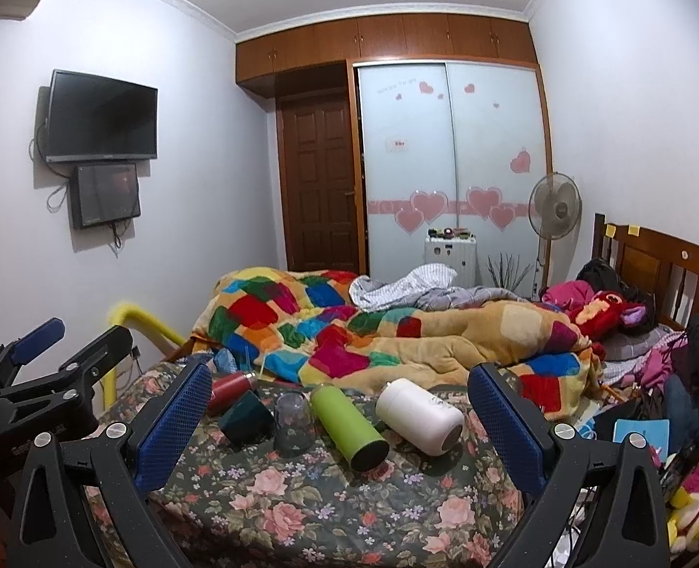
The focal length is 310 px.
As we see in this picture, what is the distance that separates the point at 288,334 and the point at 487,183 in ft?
6.08

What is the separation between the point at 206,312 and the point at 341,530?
0.97m

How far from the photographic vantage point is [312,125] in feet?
9.05

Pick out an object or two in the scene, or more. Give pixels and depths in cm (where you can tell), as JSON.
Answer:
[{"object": "clear glass cup", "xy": [293, 420]}, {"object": "patchwork quilt", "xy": [346, 334], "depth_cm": 95.7}, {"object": "red bottle", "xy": [227, 389], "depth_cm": 53.7}, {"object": "bed", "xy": [326, 512], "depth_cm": 33.1}, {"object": "dark green cup", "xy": [247, 416], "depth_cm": 45.4}, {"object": "green bottle", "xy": [349, 425], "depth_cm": 42.7}]

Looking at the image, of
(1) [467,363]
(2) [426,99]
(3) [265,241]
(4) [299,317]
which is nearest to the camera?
(1) [467,363]

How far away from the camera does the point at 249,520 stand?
0.31 metres

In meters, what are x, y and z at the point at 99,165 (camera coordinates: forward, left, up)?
(0.968, 1.136, 0.541)

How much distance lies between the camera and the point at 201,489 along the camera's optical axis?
35.3cm

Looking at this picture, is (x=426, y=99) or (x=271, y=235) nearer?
(x=426, y=99)

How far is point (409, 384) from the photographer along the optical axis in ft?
1.54

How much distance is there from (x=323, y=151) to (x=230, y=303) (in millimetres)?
2252

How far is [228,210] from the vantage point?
7.415 feet

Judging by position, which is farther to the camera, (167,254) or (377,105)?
(377,105)

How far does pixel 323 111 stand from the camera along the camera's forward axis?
2689mm

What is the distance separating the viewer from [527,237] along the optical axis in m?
2.06

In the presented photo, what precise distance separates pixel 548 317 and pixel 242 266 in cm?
232.3

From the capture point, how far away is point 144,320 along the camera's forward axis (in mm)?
1357

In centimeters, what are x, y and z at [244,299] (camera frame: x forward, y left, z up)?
(104.1, 37.0, -5.6)
